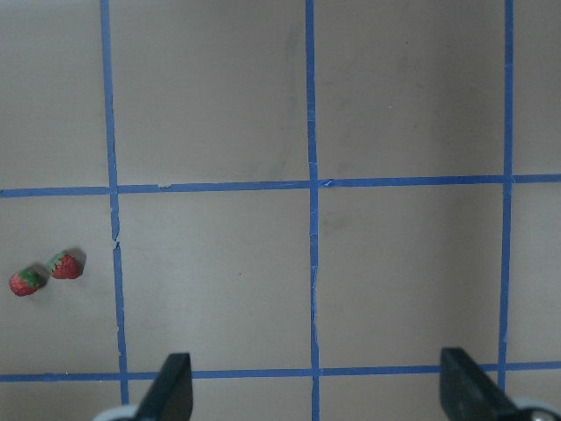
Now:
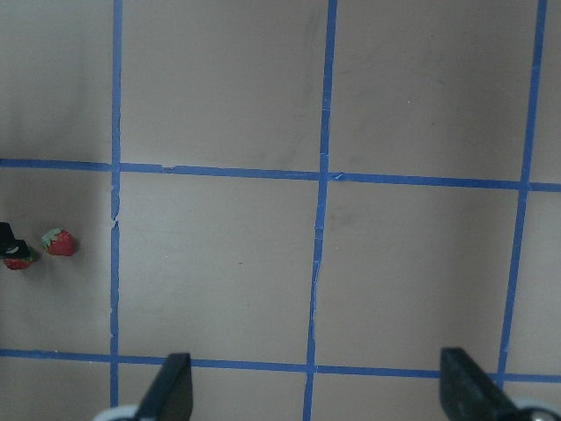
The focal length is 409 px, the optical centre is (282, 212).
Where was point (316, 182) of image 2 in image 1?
[307, 190]
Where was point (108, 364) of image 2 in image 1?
[118, 382]
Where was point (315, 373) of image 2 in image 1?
[321, 377]
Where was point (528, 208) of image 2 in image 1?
[514, 200]
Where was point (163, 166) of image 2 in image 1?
[159, 186]
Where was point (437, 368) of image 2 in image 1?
[439, 365]
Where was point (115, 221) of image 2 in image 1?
[116, 242]
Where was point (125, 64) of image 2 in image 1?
[116, 91]
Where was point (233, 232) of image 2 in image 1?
[231, 244]
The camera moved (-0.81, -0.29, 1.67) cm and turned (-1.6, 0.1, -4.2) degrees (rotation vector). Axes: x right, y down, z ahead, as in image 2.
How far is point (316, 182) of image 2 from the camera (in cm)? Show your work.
Same point in image 1: (307, 190)
Lens distortion: small
Without the rotation = (307, 190) rotated by (1.6, -0.1, 4.2) degrees = (308, 180)
Disparity in x = 308 − 316 = -8 px, too small to triangulate
Depth ≈ 48.1 cm
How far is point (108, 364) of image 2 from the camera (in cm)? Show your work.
Same point in image 1: (118, 382)
Lens distortion: small
Without the rotation = (118, 382) rotated by (1.6, -0.1, 4.2) degrees = (107, 357)
Disparity in y = 357 − 364 = -7 px, too small to triangulate
Depth ≈ 50.8 cm
